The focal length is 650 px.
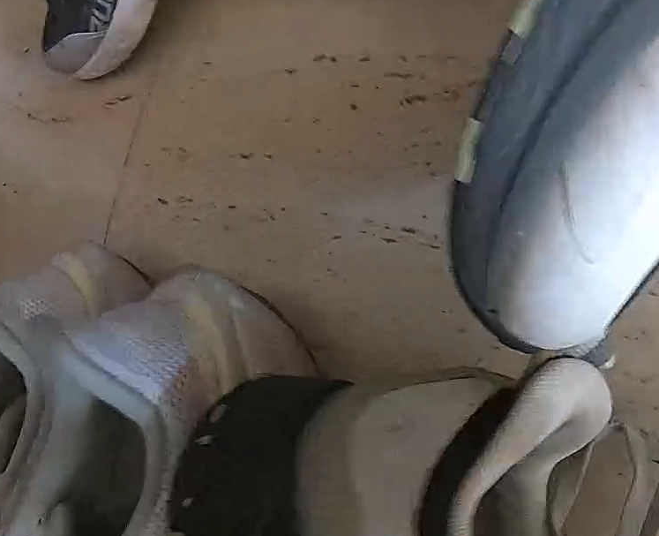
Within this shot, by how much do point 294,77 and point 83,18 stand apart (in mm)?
104

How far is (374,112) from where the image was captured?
0.221 meters

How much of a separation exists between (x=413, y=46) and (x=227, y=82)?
0.088 meters

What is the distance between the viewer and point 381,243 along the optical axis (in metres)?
0.210

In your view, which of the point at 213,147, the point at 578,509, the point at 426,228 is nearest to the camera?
the point at 578,509

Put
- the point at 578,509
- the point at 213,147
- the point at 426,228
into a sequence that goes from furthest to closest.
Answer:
the point at 213,147
the point at 426,228
the point at 578,509

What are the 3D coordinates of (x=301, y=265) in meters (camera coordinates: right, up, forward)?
(-0.010, 0.001, 0.228)

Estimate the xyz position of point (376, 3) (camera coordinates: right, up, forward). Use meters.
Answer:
(0.014, 0.099, 0.230)

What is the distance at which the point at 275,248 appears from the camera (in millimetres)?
236

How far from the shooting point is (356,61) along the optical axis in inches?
9.06

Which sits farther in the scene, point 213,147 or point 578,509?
point 213,147

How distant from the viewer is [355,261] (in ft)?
0.706

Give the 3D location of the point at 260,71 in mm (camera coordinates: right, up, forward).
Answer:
(-30, 80, 259)

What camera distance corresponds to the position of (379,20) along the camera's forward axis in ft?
0.748

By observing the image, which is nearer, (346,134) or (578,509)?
(578,509)

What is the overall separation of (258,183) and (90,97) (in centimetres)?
15.3

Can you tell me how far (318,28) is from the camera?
0.245 meters

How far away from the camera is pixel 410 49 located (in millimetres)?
218

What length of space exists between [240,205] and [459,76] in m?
0.095

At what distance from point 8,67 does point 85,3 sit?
221 millimetres

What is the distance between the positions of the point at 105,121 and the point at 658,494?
300mm

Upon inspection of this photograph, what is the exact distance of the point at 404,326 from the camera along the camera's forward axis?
20.1 cm
